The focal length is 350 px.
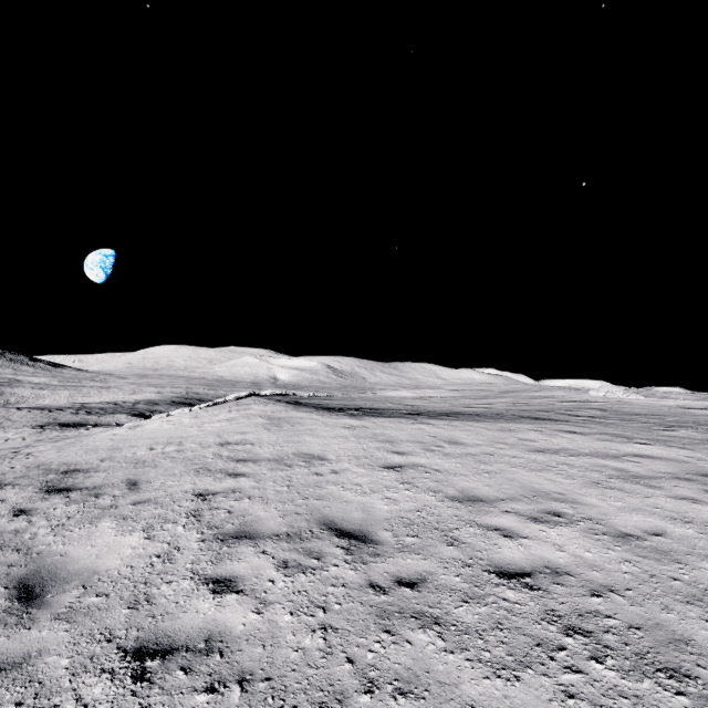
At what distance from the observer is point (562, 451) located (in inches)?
376

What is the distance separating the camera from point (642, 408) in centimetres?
1709

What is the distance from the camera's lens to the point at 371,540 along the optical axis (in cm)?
535

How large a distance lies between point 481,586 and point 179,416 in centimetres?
1715

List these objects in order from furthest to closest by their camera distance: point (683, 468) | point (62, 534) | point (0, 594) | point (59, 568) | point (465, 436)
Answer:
point (465, 436) > point (683, 468) > point (62, 534) > point (59, 568) > point (0, 594)

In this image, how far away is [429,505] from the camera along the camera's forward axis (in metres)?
6.48

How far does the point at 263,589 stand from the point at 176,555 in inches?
67.5

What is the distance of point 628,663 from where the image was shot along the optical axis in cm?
315

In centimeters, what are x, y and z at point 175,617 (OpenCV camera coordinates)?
(-195, 288, 387)

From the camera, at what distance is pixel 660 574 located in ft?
14.6

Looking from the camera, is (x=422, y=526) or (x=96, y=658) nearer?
(x=96, y=658)

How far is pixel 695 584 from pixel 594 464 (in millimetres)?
4705

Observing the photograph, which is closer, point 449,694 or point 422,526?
point 449,694

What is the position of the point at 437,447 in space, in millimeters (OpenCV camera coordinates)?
(2363, 2645, 10016)

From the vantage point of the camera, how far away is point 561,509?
6266mm

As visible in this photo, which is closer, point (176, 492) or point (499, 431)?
point (176, 492)

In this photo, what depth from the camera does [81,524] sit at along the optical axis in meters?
6.40

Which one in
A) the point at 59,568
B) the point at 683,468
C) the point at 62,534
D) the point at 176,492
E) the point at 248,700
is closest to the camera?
the point at 248,700

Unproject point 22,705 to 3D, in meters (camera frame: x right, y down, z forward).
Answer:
(-2.68, 2.84, 2.87)

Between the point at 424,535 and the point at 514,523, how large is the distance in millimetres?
1566

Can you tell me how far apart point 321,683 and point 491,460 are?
274 inches

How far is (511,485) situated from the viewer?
7.35m

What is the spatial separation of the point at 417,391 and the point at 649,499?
91.7 ft
